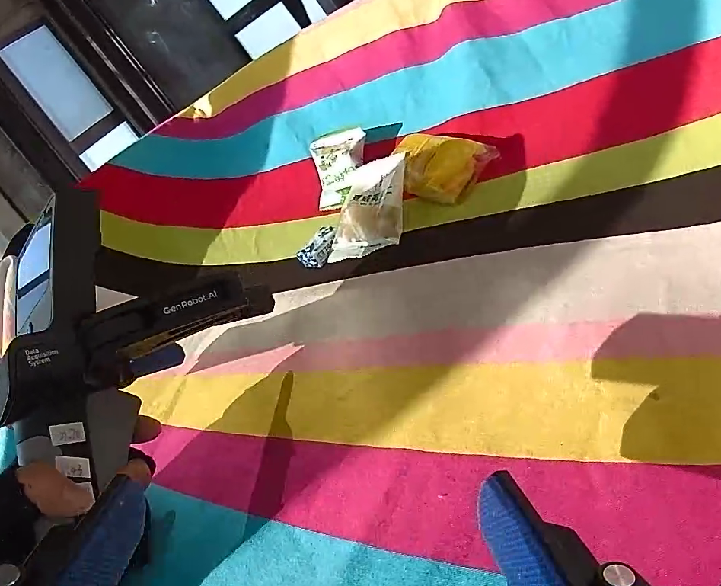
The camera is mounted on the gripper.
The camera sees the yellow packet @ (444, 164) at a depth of 31 cm.
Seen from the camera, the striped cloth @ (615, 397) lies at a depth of 15 cm.
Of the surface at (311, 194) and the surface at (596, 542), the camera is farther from the surface at (311, 194).
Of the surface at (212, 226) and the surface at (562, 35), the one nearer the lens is the surface at (562, 35).
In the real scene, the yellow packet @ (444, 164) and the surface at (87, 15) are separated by 98 cm, point to point.
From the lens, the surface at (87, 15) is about 79 cm away.
